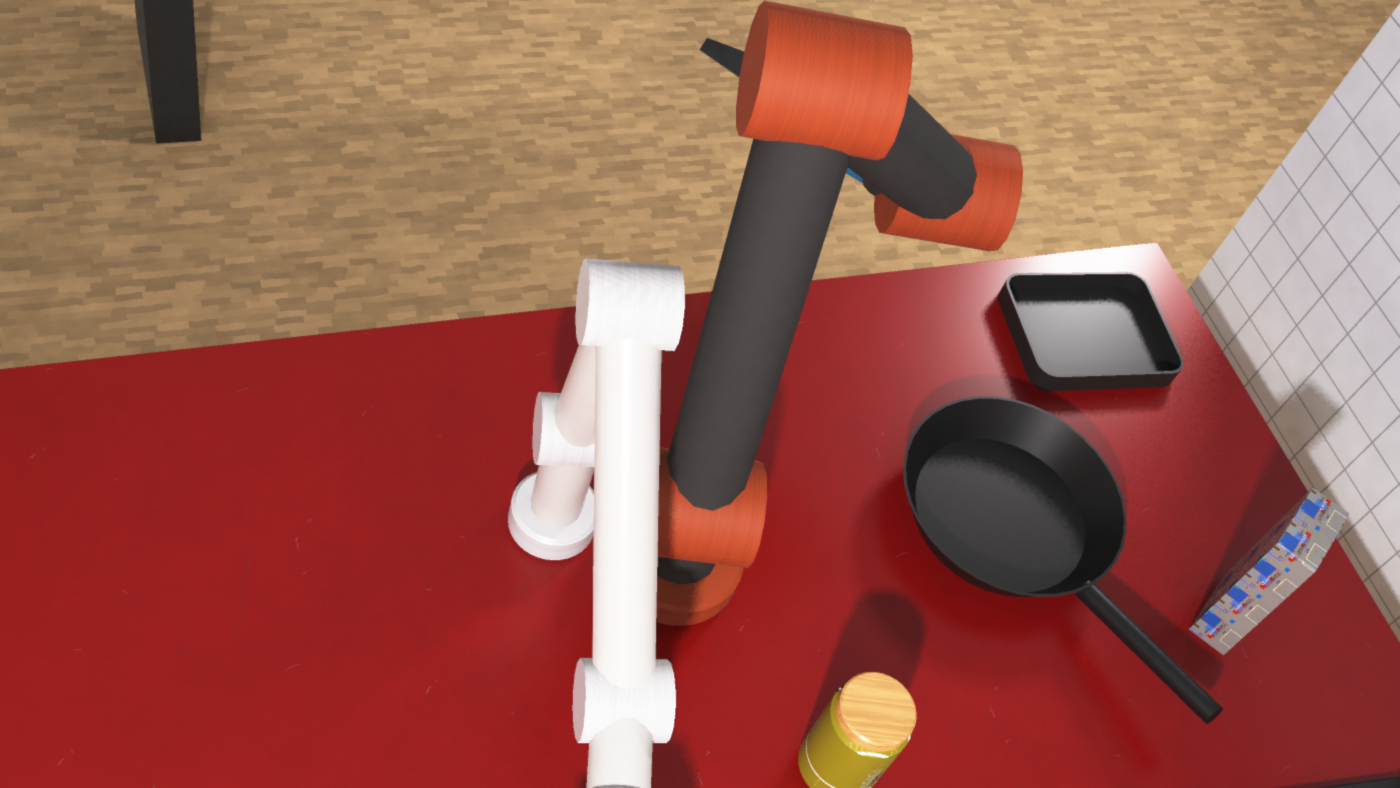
Depth-wise, which is further back, the pan @ column 1028, row 514 or the jar @ column 858, row 733? The pan.
Is the distance from the camera to the box @ column 1270, row 571 smaller than the distance from the camera to the tray @ column 1089, row 331? Yes.
In three-dimensional space, how far apart are the tray @ column 1089, row 331 and the jar @ column 858, row 733? Use m. Roughly 0.70 m.
